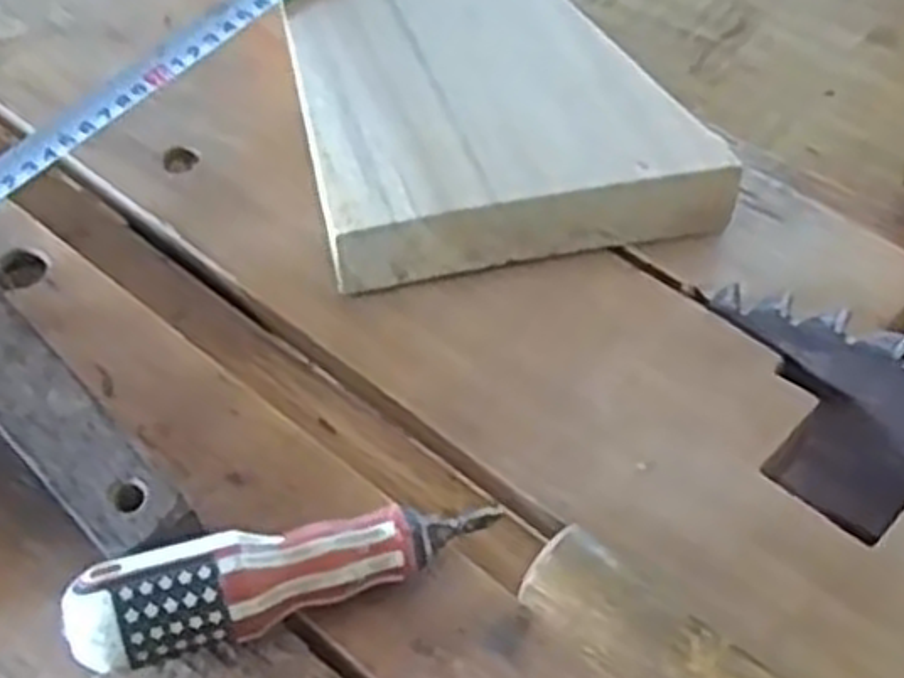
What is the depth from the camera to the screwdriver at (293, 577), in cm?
38.6
